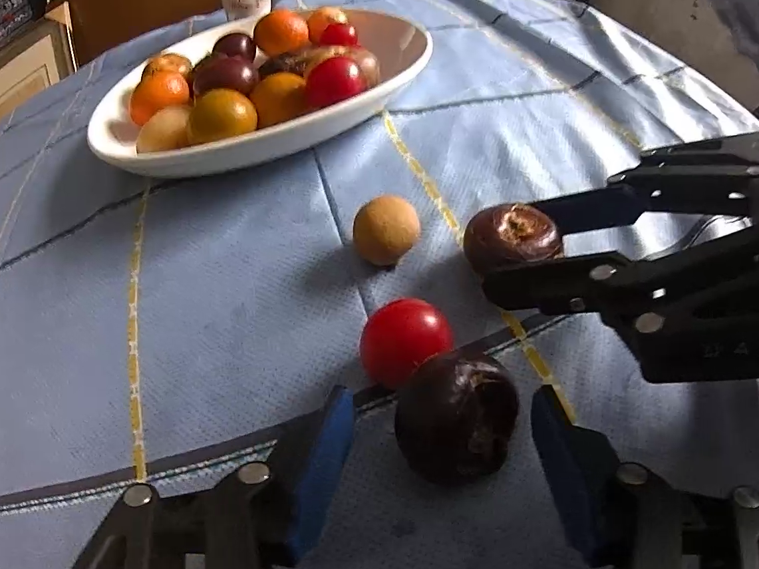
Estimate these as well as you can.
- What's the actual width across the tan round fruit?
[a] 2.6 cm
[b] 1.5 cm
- [a] 2.6 cm
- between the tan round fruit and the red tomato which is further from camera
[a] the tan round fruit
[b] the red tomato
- [a] the tan round fruit
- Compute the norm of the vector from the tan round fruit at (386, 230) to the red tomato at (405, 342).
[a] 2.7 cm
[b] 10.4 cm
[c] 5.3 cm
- [c] 5.3 cm
